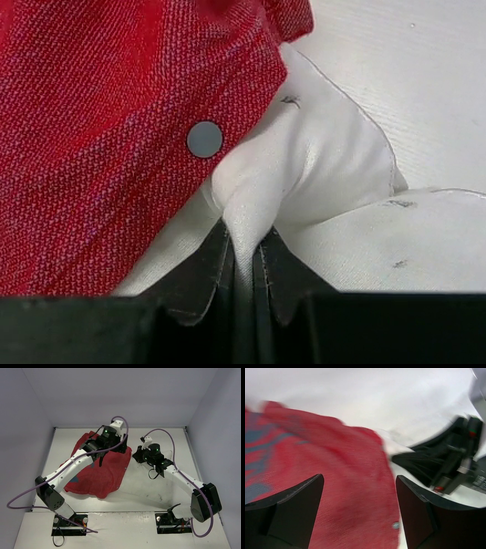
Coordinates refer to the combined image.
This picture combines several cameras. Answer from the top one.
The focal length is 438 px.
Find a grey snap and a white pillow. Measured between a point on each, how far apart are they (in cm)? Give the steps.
Grey snap: at (205, 137), depth ≈ 14.1 cm
White pillow: at (337, 155), depth ≈ 15.5 cm
Gap in the image plane ≈ 4.6 cm
Depth gap = 15.5 - 14.1 = 1.4 cm
Straight-line distance = √(gap in the image plane² + depth gap²) = √(4.6² + 1.4²) = 4.8 cm
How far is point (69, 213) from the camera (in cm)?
13.8
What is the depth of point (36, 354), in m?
0.031
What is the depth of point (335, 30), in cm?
32.7
